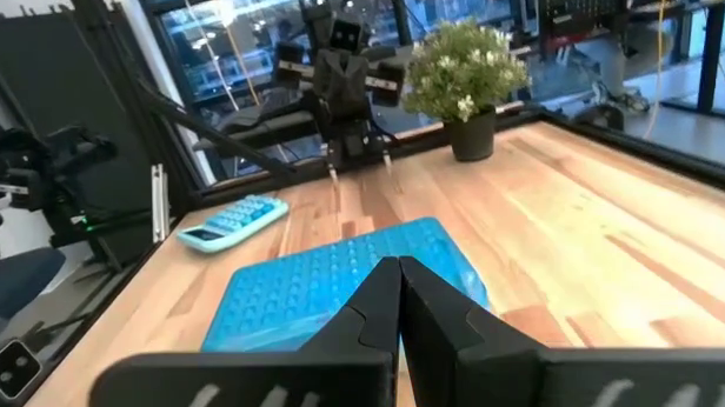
**Depth reading at point 664,105? Tell me briefly.**
3.03 m from the camera.

**Could you check if point 52,93 is closer to the camera than 1.2 m?**
no

**I'd like the distance from the camera to point 6,73. Answer in a sentence.**
Point 6,73 sits about 2.38 m away.

**Roughly how far is point 6,73 from point 52,93 in the actual scene? Tell me briefly.**
Looks like 0.23 m.

**Estimate the real-world distance between point 6,88 and point 557,291. Tell me briefly.**
Around 3.21 m, point to point.

**How far does the camera sit from point 53,66? Answer in a sentence.**
It's 2.64 m away.

**What's the distance to point 557,291 from the camera position? Tell me briefly.**
Roughly 0.32 m.

**Depth estimate for point 6,88, please. Tell me briefly.**
Roughly 2.35 m.

